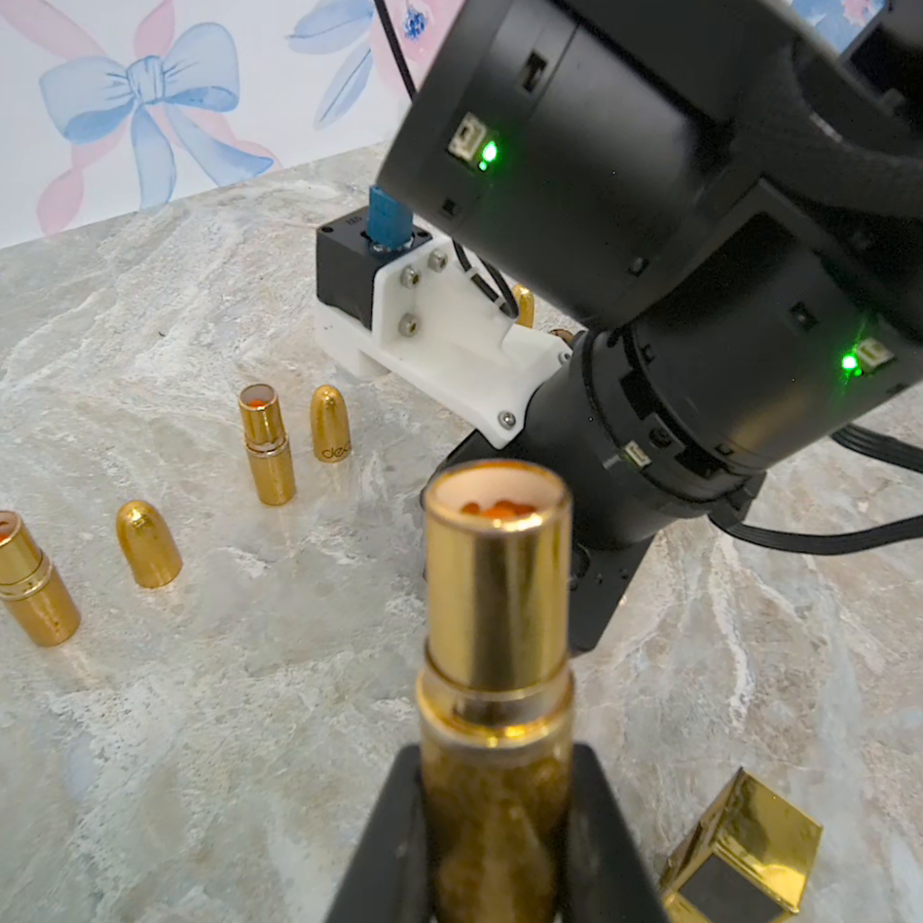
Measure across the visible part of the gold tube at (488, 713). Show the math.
Physical size ~ 1.8 cm
Opposite edges: (420, 713), (572, 713)
Size in pixels = 572 - 420 = 152 px
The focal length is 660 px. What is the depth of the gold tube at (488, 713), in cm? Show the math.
Distance from the camera = focal length * physical size / size in pixels = 660 * 1.8 / 152 = 7.8 cm
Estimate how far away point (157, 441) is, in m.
0.343
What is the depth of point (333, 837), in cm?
22.3
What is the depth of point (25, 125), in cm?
44.9
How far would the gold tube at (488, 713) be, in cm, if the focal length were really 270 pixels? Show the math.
Distance from the camera = focal length * physical size / size in pixels = 270 * 1.8 / 152 = 3.2 cm
